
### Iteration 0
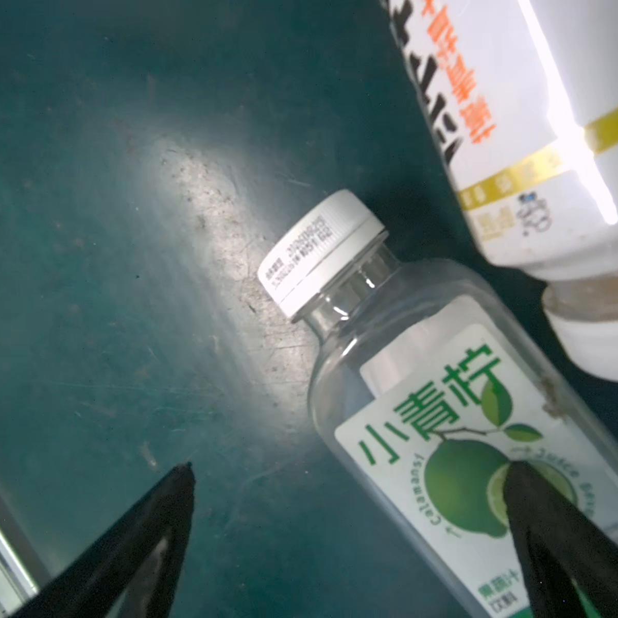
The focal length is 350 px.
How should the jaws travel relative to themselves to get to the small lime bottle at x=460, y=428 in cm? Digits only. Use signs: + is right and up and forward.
3.4, 1.0, 0.9

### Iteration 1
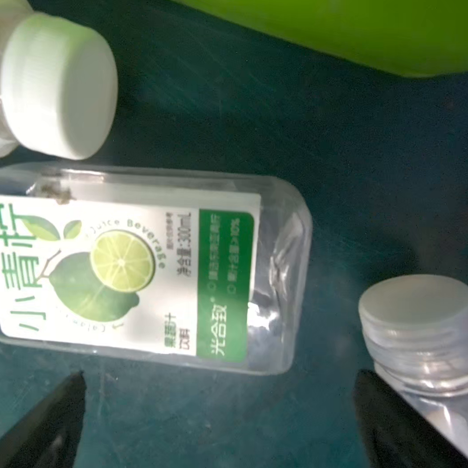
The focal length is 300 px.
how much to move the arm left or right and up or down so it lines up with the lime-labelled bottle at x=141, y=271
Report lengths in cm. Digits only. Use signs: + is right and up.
-2.5, 2.2
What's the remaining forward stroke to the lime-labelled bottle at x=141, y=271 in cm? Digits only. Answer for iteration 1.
2.8

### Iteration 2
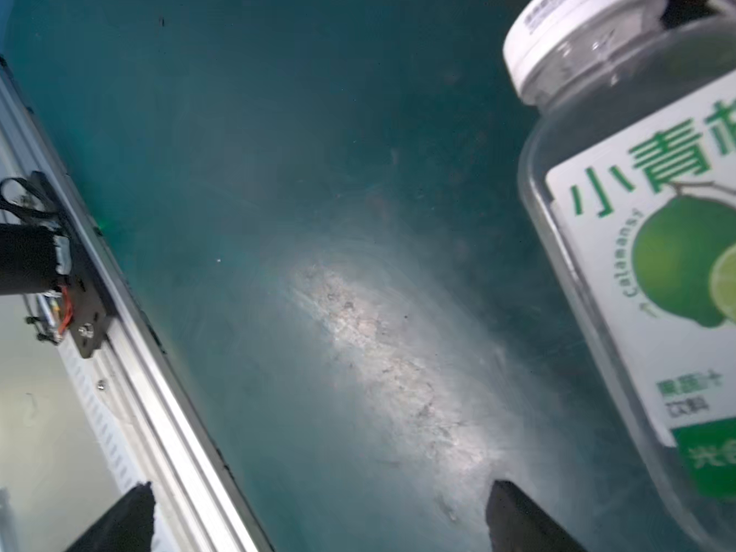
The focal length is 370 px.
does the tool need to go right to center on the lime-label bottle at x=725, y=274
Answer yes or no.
Yes.
